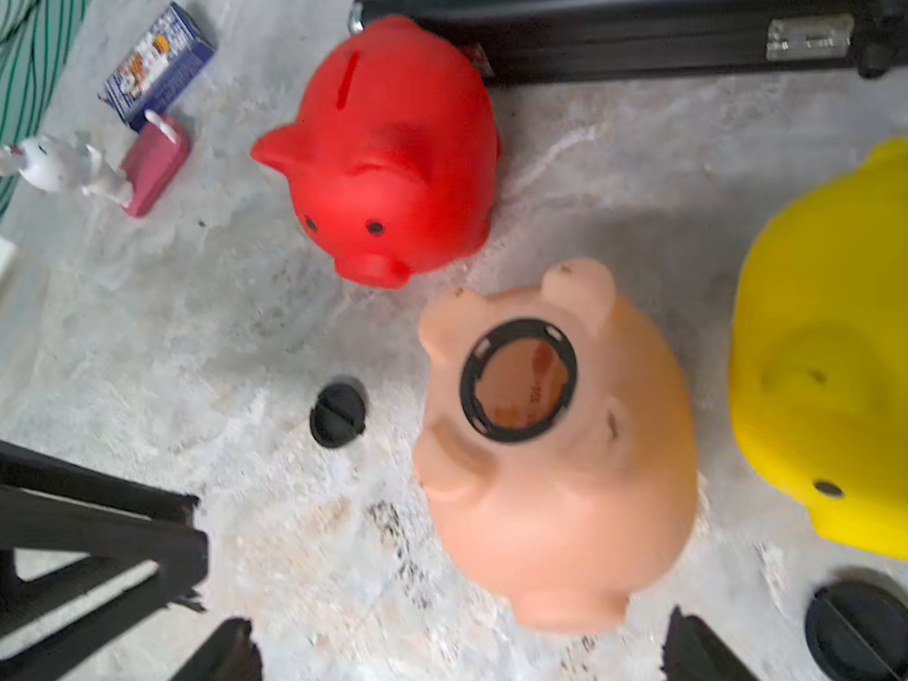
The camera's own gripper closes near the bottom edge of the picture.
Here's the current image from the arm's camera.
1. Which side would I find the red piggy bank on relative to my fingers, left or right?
Left
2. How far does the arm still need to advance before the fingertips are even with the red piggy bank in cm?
18.4 cm
